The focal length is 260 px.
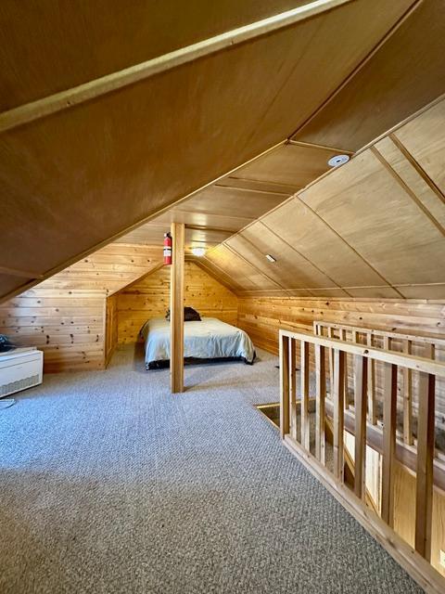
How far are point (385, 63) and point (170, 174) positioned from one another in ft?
2.96

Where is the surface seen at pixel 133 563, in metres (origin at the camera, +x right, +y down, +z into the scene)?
(-0.35, 1.07, 1.05)

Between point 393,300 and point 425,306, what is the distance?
0.98 feet

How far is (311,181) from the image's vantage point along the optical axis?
6.31ft

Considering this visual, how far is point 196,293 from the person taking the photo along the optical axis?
626cm

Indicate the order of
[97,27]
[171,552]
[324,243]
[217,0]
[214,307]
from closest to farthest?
[97,27]
[217,0]
[171,552]
[324,243]
[214,307]

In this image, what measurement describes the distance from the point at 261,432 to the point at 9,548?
5.00ft

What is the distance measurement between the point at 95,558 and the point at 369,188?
2.40 metres

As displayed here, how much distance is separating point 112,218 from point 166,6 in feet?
3.03

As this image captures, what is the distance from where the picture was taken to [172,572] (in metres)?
1.02

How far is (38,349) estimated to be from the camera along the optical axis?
3.46 meters

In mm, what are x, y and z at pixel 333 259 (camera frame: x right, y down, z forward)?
(1104, -374, 2617)

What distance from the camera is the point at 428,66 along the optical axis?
38.2 inches

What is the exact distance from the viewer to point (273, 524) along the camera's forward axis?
1230mm

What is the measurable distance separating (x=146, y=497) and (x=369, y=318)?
2542 mm

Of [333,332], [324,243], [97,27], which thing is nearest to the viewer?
[97,27]

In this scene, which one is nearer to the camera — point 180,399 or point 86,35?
point 86,35

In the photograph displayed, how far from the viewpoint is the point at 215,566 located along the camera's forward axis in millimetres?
1044

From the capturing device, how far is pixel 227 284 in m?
6.11

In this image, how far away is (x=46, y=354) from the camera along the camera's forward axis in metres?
3.50

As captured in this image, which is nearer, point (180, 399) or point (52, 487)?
point (52, 487)

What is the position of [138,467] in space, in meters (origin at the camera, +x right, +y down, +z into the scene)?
(-0.52, 1.06, 1.63)

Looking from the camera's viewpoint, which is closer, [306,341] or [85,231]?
[85,231]
